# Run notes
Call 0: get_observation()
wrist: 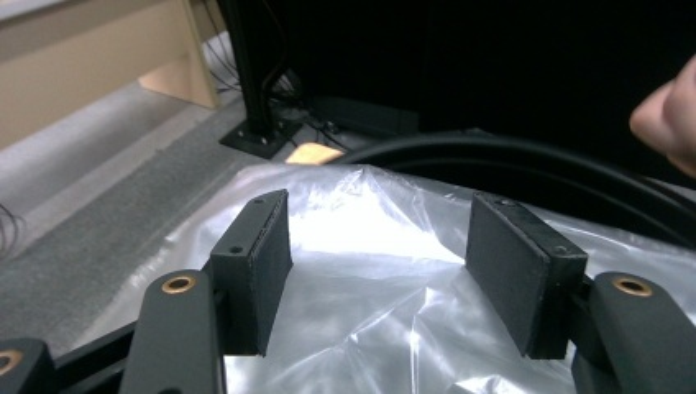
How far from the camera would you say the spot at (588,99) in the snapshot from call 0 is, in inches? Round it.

40

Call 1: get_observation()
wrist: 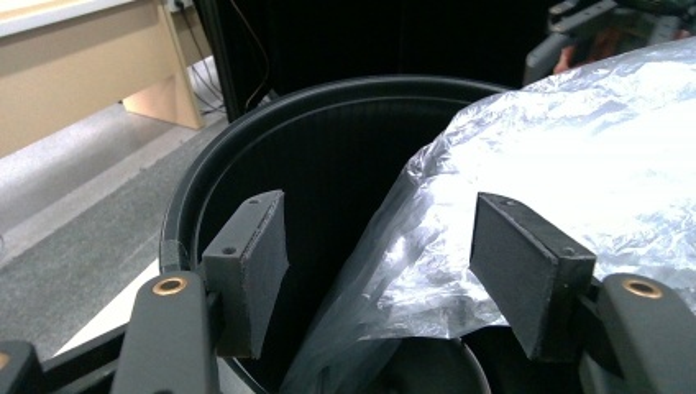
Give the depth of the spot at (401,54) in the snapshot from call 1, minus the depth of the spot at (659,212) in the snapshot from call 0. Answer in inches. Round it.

42

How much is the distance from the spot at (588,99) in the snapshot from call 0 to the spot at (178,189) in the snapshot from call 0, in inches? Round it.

60

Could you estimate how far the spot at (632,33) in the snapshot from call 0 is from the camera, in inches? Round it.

35

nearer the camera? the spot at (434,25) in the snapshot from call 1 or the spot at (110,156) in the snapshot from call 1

spot at (434,25) in the snapshot from call 1

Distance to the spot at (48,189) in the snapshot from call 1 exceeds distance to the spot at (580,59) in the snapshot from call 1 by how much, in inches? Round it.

52

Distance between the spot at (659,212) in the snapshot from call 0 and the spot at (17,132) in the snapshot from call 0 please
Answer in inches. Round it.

66

